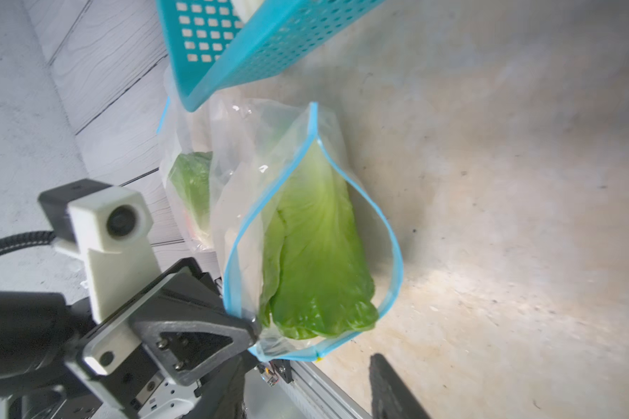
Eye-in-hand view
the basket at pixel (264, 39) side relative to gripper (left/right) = left
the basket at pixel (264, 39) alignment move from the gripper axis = 3 cm left, then 11 cm up
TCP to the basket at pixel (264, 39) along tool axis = 9 cm
